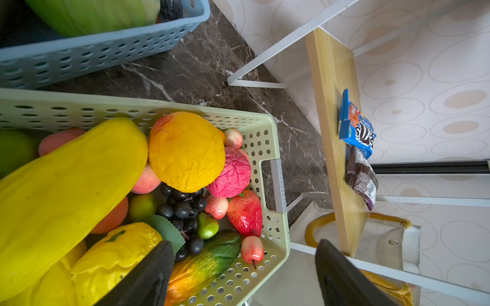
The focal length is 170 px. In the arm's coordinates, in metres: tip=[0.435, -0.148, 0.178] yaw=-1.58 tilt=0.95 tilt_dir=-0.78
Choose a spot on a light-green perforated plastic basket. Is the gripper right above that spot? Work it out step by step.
Light-green perforated plastic basket: pixel (51, 112)
Going straight down, the gripper lands at: (158, 219)
Offset right in the picture ≈ -0.085 m
Offset up in the picture ≈ 0.081 m
Picture right, in the arm's axes = (cos(yaw), sin(yaw)) = (cos(-1.58), sin(-1.58)) = (-0.009, -1.000)
Picture up, in the arm's axes = (-sin(yaw), cos(yaw)) = (1.000, -0.009)
Move = offset right * picture right + offset up * picture up = -0.085 * (-0.009, -1.000) + 0.081 * (1.000, -0.009) = (0.082, 0.084) m
Target = tip + move = (0.435, -0.148) + (0.082, 0.084) = (0.517, -0.064) m
Distance to move = sqrt(0.082^2 + 0.084^2) = 0.117 m
Lined up (within 0.02 m)? 0.117 >= 0.02, so no
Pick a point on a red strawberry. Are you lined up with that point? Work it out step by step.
Red strawberry: pixel (244, 214)
Going straight down, the gripper lands at: (158, 219)
Offset right in the picture ≈ 0.117 m
Offset up in the picture ≈ -0.008 m (measured in the arm's xy plane; from this camera angle, the point appears above the landing spot)
Picture right, in the arm's axes = (cos(yaw), sin(yaw)) = (cos(-1.58), sin(-1.58)) = (-0.009, -1.000)
Picture up, in the arm's axes = (-sin(yaw), cos(yaw)) = (1.000, -0.009)
Move = offset right * picture right + offset up * picture up = 0.117 * (-0.009, -1.000) + (-0.008) * (1.000, -0.009) = (-0.009, -0.117) m
Target = tip + move = (0.435, -0.148) + (-0.009, -0.117) = (0.426, -0.265) m
Distance to move = sqrt((-0.009)^2 + (-0.117)^2) = 0.117 m
Lined up (within 0.02 m)? 0.117 >= 0.02, so no
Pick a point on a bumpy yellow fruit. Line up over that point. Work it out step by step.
Bumpy yellow fruit: pixel (114, 255)
Going straight down, the gripper lands at: (158, 219)
Offset right in the picture ≈ -0.042 m
Offset up in the picture ≈ -0.014 m
Picture right, in the arm's axes = (cos(yaw), sin(yaw)) = (cos(-1.58), sin(-1.58)) = (-0.009, -1.000)
Picture up, in the arm's axes = (-sin(yaw), cos(yaw)) = (1.000, -0.009)
Move = offset right * picture right + offset up * picture up = -0.042 * (-0.009, -1.000) + (-0.014) * (1.000, -0.009) = (-0.014, 0.042) m
Target = tip + move = (0.435, -0.148) + (-0.014, 0.042) = (0.421, -0.106) m
Distance to move = sqrt((-0.014)^2 + 0.042^2) = 0.044 m
Lined up already (within 0.02 m)? 0.044 >= 0.02, so no
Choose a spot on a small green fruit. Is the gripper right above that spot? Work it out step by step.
Small green fruit: pixel (208, 225)
Going straight down, the gripper lands at: (158, 219)
Offset right in the picture ≈ 0.069 m
Offset up in the picture ≈ -0.019 m
Picture right, in the arm's axes = (cos(yaw), sin(yaw)) = (cos(-1.58), sin(-1.58)) = (-0.009, -1.000)
Picture up, in the arm's axes = (-sin(yaw), cos(yaw)) = (1.000, -0.009)
Move = offset right * picture right + offset up * picture up = 0.069 * (-0.009, -1.000) + (-0.019) * (1.000, -0.009) = (-0.020, -0.069) m
Target = tip + move = (0.435, -0.148) + (-0.020, -0.069) = (0.415, -0.217) m
Distance to move = sqrt((-0.020)^2 + (-0.069)^2) = 0.072 m
Lined up (within 0.02 m)? 0.072 >= 0.02, so no
